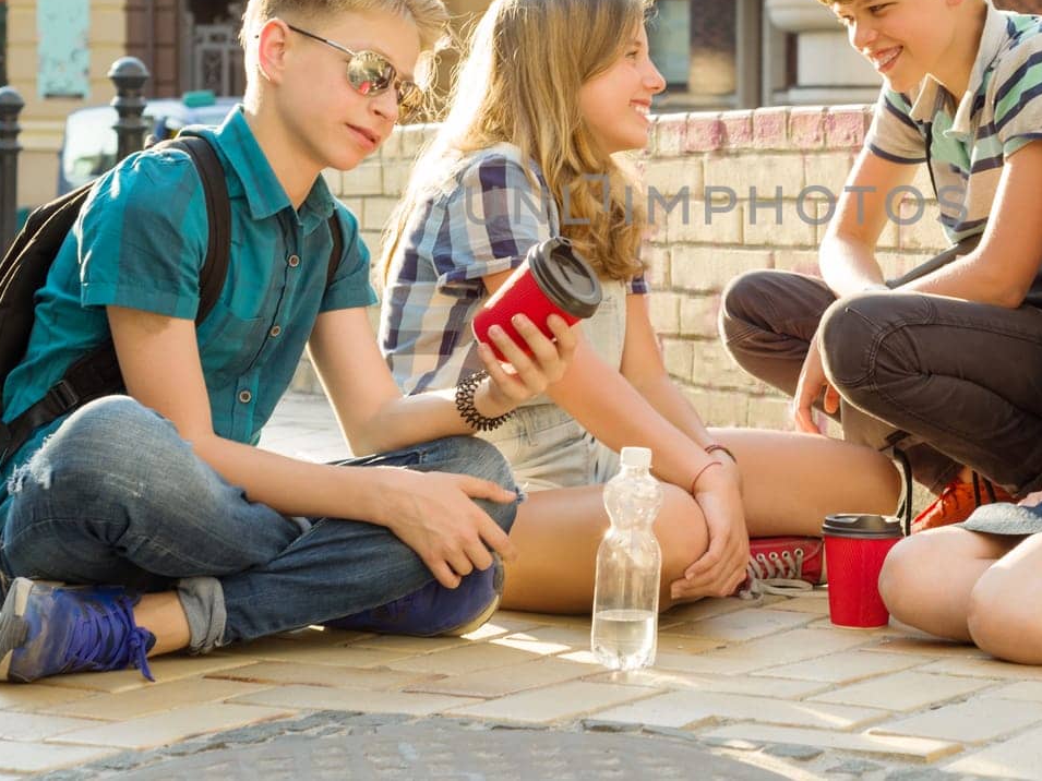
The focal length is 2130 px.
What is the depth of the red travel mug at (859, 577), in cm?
432.8
